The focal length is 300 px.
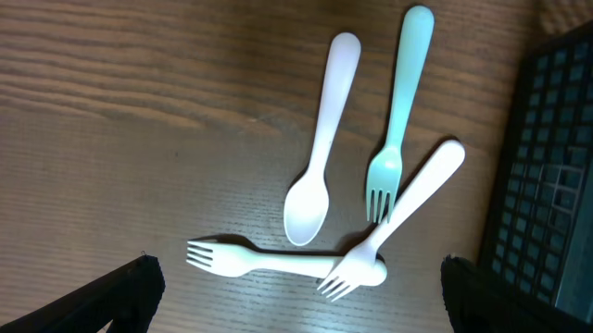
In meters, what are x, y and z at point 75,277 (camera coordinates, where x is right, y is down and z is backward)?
(-0.182, 0.091, -0.243)

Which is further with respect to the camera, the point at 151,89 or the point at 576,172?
the point at 151,89

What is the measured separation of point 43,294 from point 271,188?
8.20 inches

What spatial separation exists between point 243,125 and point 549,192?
0.671 ft

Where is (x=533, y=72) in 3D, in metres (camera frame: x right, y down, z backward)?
(0.167, -0.067, -0.212)

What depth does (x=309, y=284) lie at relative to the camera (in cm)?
24.7

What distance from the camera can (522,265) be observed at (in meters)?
0.192

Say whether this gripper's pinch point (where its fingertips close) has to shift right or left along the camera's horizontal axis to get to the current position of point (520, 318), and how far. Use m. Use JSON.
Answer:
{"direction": "right", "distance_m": 0.047}

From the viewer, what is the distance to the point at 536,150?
195mm

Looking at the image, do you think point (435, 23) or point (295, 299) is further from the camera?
point (295, 299)

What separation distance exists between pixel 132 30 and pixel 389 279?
27.7 cm

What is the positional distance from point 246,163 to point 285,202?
4.2 cm

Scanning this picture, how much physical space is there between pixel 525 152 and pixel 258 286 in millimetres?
223

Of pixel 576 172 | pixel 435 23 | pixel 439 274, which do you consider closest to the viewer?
pixel 576 172

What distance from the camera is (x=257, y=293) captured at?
0.247m

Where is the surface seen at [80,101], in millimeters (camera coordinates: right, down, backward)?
(-164, -49, -224)

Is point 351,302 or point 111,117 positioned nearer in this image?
point 111,117

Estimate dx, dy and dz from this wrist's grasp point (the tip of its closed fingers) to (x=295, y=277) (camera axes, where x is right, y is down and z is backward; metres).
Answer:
(-0.002, 0.057, -0.151)

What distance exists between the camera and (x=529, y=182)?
0.198 meters

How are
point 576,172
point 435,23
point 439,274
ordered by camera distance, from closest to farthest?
point 576,172 < point 435,23 < point 439,274

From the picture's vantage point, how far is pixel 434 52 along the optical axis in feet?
0.732

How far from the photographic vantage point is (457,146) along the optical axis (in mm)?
225

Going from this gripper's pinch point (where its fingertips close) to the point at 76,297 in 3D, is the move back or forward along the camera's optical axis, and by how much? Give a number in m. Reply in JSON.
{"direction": "back", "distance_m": 0.030}

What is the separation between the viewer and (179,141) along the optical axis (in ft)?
0.752

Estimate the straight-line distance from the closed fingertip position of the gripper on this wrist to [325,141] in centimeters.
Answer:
14.2

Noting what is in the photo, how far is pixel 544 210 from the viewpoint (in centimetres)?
18.0

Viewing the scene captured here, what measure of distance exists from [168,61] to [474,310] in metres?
0.233
